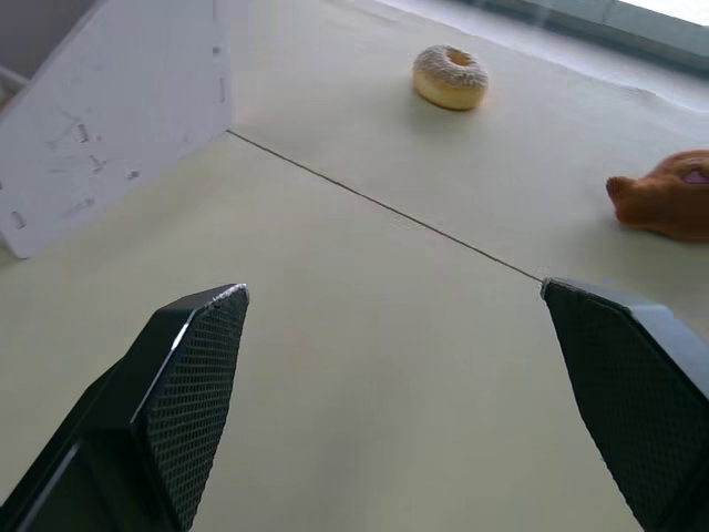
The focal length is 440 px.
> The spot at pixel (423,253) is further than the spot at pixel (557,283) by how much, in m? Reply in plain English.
It's 0.203 meters farther away.
